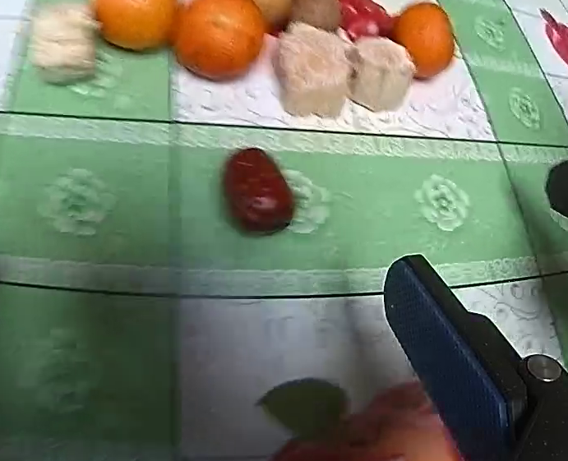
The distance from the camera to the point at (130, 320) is thirteen centimetres.
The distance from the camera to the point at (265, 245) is sixteen centimetres.
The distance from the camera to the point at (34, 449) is eleven centimetres.
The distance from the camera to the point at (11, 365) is twelve centimetres.
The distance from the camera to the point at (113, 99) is sixteen centimetres.
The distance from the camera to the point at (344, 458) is thirteen centimetres.
